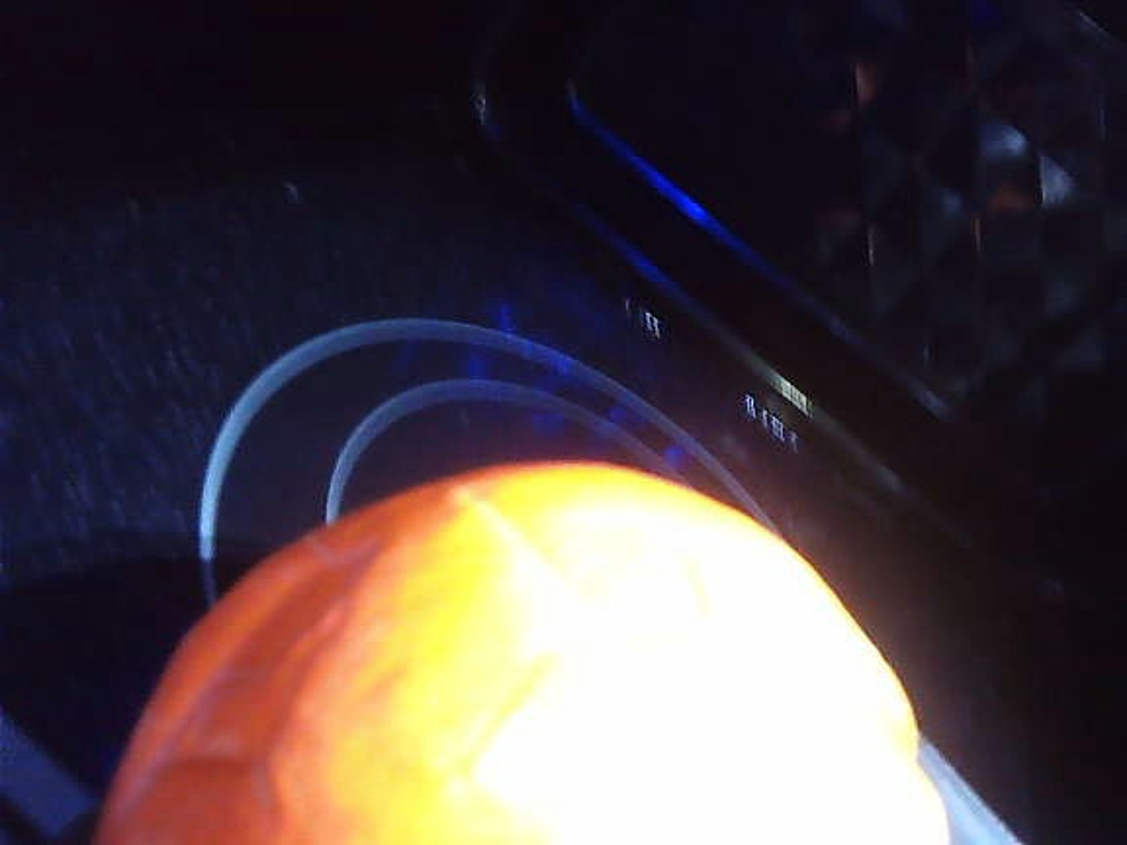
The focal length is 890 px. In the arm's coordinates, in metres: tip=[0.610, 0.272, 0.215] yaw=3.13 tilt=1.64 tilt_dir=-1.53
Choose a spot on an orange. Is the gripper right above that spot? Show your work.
Orange: at (558, 654)
Where the gripper would land: (554, 718)
Error right in the image: about -0.011 m
Error up in the image: about -0.014 m (measured parallel to the ground, though from here the point appears above the landing spot)
Image right, in the arm's axes = (cos(yaw), sin(yaw)) = (cos(3.13), sin(3.13)) = (-1.000, 0.012)
Image up, in the arm's axes = (-sin(yaw), cos(yaw)) = (-0.012, -1.000)
Move = error right * image right + error up * image up = -0.011 * (-1.000, 0.012) + (-0.014) * (-0.012, -1.000) = (0.011, 0.014) m
Target = tip + move = (0.610, 0.272) + (0.011, 0.014) = (0.621, 0.286) m
Distance to move = sqrt(0.011^2 + 0.014^2) = 0.018 m
Lined up (within 0.02 m)? 0.018 < 0.02, so yes
